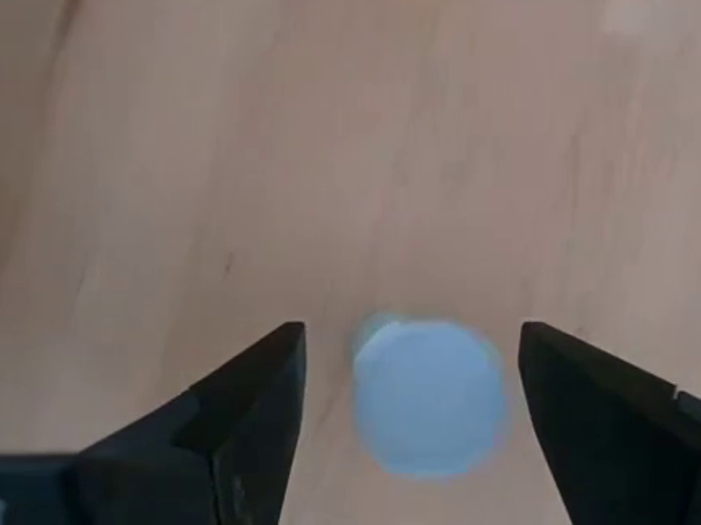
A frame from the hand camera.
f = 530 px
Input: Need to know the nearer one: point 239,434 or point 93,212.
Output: point 239,434
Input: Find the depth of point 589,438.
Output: 7.8 cm
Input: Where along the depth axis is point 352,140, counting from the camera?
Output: 14.9 cm
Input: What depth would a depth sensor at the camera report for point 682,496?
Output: 5.9 cm
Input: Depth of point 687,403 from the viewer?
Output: 7.2 cm
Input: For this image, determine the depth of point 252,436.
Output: 7.4 cm
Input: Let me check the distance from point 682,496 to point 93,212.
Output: 14.4 cm
